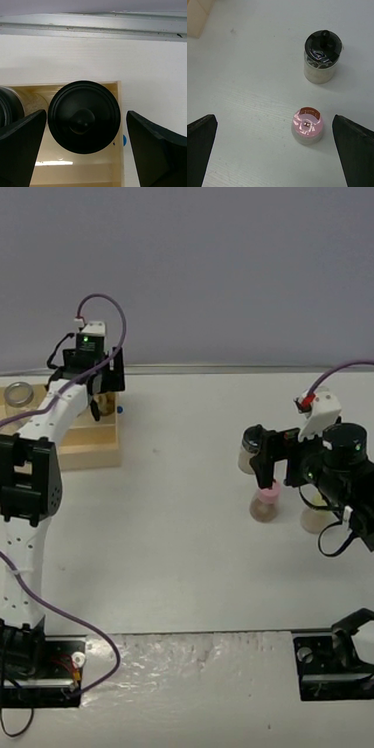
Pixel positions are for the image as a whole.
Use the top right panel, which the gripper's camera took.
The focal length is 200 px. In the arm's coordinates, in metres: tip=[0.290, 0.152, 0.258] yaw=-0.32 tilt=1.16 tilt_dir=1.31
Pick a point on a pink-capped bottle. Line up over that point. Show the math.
Pink-capped bottle: pixel (308, 124)
Where the gripper would land: (293, 138)
Gap right in the picture ≈ 0.029 m
Gap up in the picture ≈ 0.015 m
Picture right, in the arm's axes = (cos(yaw), sin(yaw)) = (cos(-0.32), sin(-0.32)) = (0.949, -0.315)
Picture up, in the arm's axes = (-sin(yaw), cos(yaw)) = (0.315, 0.949)
Move = gap right · picture right + gap up · picture up = 0.029 · (0.949, -0.315) + 0.015 · (0.315, 0.949) = (0.032, 0.005) m
New position = tip + move = (0.290, 0.152) + (0.032, 0.005) = (0.322, 0.157) m
Length of the move = √(0.032² + 0.005²) = 0.032 m
Lined up already (within 0.02 m)? 0.032 ≥ 0.02, so no
